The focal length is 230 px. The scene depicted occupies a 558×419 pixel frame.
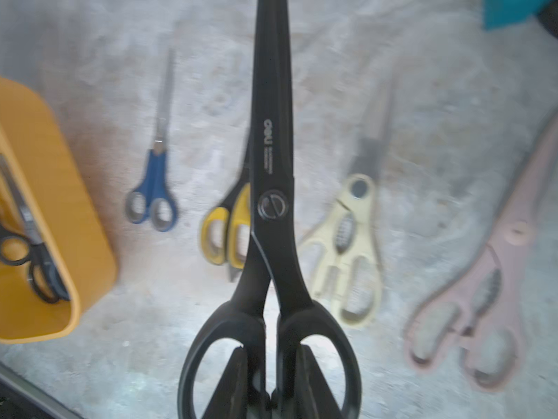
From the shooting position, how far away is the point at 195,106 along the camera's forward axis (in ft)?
0.80

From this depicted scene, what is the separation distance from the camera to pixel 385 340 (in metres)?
0.21

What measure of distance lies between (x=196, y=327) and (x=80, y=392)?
22.0 cm

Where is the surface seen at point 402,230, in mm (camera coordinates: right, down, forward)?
(103, 17, 200)

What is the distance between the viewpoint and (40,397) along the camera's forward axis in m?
0.33

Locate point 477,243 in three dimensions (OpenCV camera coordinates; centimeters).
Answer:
(15.4, 2.5, 18.6)

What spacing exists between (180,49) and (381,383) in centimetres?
35.9

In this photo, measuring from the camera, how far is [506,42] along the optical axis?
17.8cm

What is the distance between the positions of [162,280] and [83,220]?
10.1 centimetres

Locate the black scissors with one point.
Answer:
(273, 202)

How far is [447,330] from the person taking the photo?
0.19 m

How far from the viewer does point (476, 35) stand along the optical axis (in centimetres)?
18.2

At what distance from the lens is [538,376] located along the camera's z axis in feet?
0.59

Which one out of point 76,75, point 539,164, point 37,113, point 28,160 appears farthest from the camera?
point 76,75

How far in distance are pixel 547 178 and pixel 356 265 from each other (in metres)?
0.15

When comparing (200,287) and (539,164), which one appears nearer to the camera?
(539,164)

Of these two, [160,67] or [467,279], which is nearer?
[467,279]

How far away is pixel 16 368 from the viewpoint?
340mm
